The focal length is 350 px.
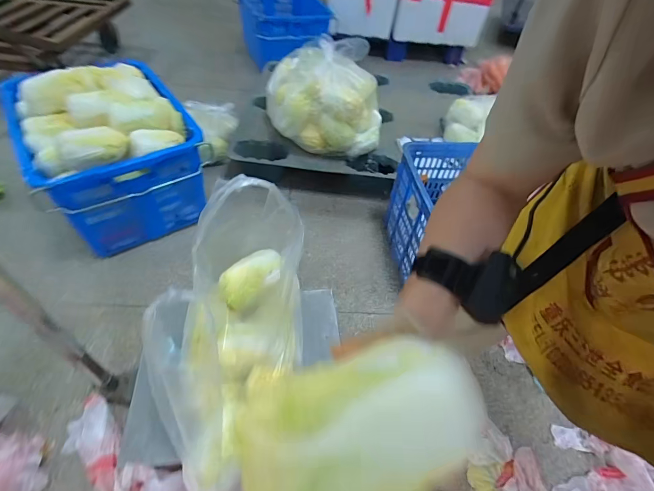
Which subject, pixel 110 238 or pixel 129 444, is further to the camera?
pixel 110 238

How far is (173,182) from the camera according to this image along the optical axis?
109.4 cm

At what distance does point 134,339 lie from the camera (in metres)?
1.002

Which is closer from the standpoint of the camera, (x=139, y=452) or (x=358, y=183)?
(x=139, y=452)

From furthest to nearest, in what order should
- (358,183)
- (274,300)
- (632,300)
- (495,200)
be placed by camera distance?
(358,183) → (274,300) → (632,300) → (495,200)

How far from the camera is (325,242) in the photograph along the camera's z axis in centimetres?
131.3

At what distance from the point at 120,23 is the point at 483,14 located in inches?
92.96

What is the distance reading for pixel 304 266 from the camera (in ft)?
3.995

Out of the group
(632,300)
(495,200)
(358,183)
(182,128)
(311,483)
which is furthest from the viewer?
(358,183)

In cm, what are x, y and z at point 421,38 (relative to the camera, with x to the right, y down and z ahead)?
(64.2, -141.3, 236.1)

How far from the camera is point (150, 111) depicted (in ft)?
3.392

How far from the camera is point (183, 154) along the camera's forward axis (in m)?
1.058

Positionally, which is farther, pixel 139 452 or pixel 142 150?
pixel 142 150

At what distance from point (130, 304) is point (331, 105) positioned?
98.4cm

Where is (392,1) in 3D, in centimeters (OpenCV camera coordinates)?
(41.5, -155.6, 219.4)

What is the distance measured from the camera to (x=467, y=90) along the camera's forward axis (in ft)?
6.779

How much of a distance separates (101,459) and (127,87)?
105.6 centimetres

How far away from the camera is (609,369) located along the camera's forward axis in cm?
49.6

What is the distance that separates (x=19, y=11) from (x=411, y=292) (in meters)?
2.855

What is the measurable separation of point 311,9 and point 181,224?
194.2 cm

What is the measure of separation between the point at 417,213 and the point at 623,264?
2.099 ft

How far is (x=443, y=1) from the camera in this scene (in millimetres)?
2154

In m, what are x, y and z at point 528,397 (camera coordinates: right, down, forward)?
(0.594, 0.448, 1.038)
